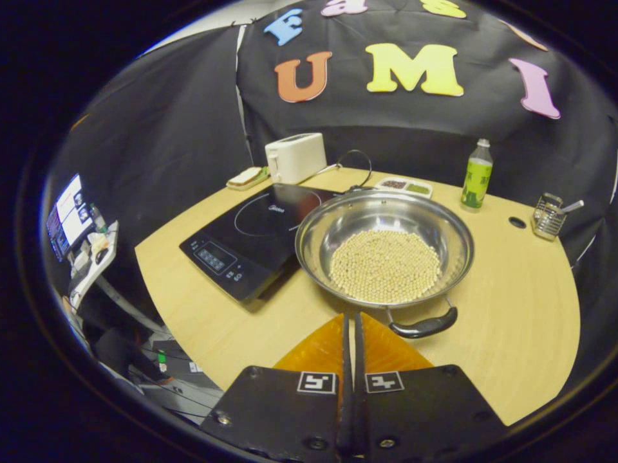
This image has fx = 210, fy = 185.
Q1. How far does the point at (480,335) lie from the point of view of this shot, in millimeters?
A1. 173 mm

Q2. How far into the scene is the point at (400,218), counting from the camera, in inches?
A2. 14.7 in

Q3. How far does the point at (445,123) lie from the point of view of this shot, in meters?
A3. 0.495 m

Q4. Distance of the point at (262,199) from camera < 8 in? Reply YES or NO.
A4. NO

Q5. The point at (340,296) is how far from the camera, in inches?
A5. 8.4 in

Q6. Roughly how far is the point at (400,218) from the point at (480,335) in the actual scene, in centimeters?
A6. 28.4 cm

